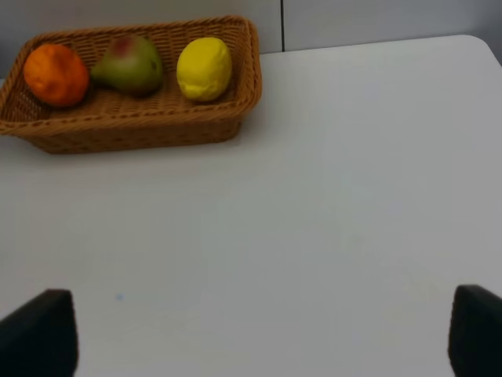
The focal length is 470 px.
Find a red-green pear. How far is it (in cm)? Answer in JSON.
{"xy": [128, 66], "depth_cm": 55.7}
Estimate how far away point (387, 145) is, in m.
0.528
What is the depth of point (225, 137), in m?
0.546
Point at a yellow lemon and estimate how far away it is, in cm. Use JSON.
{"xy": [205, 69], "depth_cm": 54.2}
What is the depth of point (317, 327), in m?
0.391
